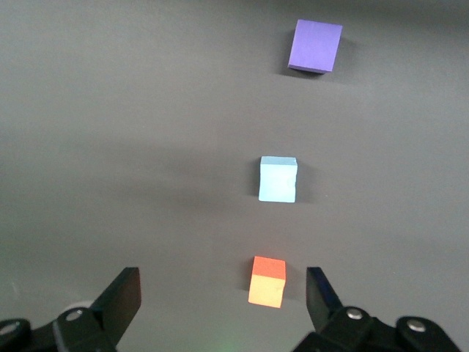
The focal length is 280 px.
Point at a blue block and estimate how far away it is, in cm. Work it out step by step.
Location: (278, 179)
Edge pixels: (259, 178), (296, 180)
Size in pixels = sqrt((296 - 259)**2 + (180 - 178)**2) = 37 px
Physical size ~ 5.8 cm
Depth = focal length * physical size / size in pixels = 280 * 5.8 / 37 = 43.9 cm
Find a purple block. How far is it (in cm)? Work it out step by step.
Location: (316, 45)
Edge pixels: (292, 42), (337, 51)
Size in pixels = sqrt((337 - 292)**2 + (51 - 42)**2) = 46 px
Physical size ~ 6.3 cm
Depth = focal length * physical size / size in pixels = 280 * 6.3 / 46 = 38.3 cm
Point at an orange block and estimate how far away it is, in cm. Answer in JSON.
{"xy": [267, 281], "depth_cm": 50.8}
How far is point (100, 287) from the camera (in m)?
0.637
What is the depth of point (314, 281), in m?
0.133
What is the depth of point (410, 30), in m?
0.420
